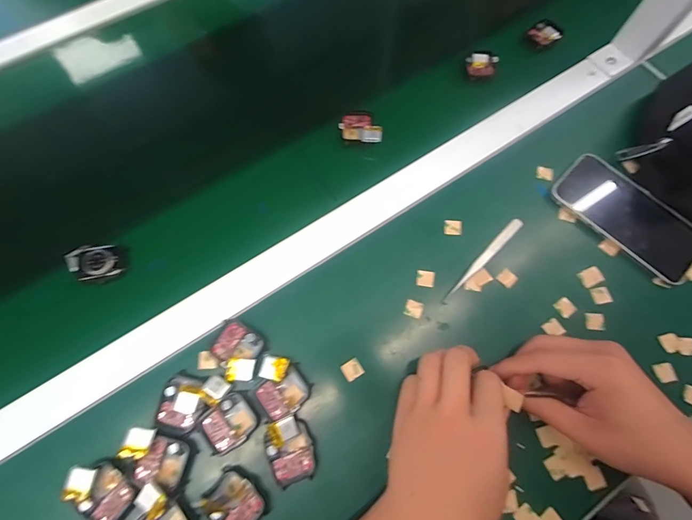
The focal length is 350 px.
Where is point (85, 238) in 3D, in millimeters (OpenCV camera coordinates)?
(-609, -49, 814)

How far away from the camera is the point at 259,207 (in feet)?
3.603

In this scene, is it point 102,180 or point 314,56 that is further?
point 314,56

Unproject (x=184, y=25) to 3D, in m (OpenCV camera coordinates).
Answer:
(-0.416, -0.604, 0.899)

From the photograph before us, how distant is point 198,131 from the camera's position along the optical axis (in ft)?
3.312

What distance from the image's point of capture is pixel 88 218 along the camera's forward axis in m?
0.834

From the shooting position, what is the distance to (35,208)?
74.1 centimetres

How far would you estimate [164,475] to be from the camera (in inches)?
10.97

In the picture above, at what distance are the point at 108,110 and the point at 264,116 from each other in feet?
1.290

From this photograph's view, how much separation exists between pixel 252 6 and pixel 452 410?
104.9cm

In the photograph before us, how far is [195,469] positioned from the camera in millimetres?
291

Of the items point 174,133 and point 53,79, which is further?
point 174,133

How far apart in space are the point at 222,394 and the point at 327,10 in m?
0.964

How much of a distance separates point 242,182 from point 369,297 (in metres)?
0.686

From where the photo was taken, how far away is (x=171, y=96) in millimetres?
944

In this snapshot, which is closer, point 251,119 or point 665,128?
point 665,128

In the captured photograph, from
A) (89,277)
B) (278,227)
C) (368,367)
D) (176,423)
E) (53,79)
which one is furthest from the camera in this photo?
(278,227)

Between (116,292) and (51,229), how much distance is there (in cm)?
18.9

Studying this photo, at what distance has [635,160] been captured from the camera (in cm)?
37.8

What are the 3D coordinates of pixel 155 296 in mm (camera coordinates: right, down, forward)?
(-502, 95, 920)

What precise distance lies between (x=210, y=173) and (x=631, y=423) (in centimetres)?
107.7

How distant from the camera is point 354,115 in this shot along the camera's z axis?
15.86 inches

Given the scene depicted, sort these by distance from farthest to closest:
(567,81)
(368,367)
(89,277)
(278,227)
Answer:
(278,227) > (368,367) > (567,81) > (89,277)
